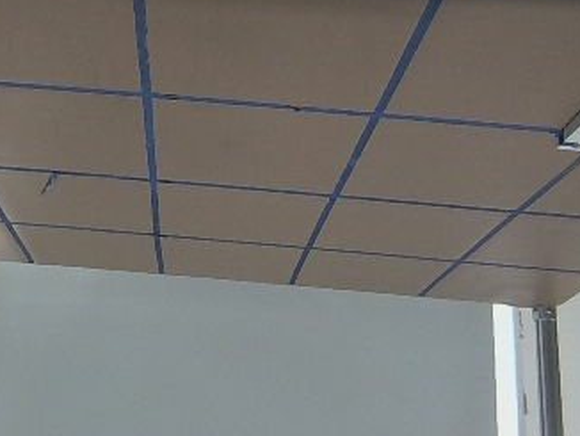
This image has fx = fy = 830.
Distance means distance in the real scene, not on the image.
**Kindly provide the distance between the spot at pixel (63, 45) and the spot at pixel (121, 333).**
around 198.1 cm

**What distance is there between the spot at pixel (86, 73) and the spot at pixel (372, 168)?**
around 37.2 cm

**Which lies at a shorter distance from the camera: the spot at pixel (262, 88) or the spot at pixel (121, 333)?**
the spot at pixel (262, 88)

**What depth would a depth sensor at the camera report for the spot at pixel (267, 203)?**
around 114.0 cm

